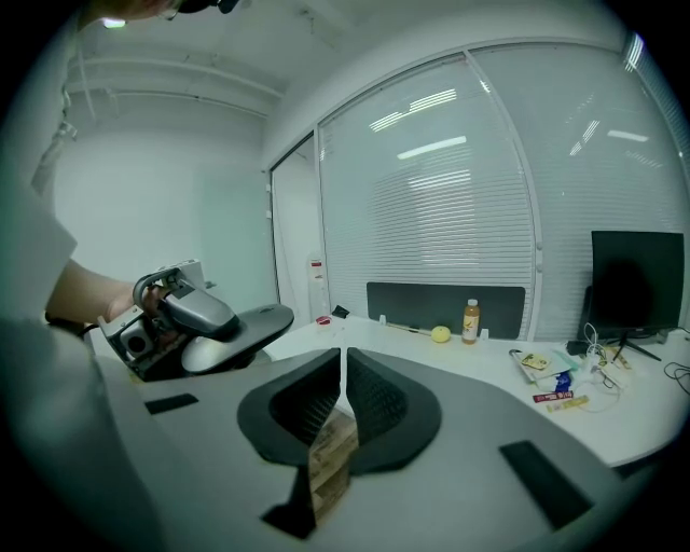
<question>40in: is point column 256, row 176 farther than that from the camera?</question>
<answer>Yes</answer>
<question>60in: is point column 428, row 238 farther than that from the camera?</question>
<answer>No</answer>
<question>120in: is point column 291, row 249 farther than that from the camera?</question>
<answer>No</answer>
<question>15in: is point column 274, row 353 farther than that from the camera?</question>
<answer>Yes</answer>
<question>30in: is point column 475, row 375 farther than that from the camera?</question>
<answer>No</answer>
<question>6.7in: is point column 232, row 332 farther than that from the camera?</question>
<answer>No</answer>
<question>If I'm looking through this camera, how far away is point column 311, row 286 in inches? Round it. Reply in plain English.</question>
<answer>From the viewpoint of this photo, point column 311, row 286 is 96in away.</answer>
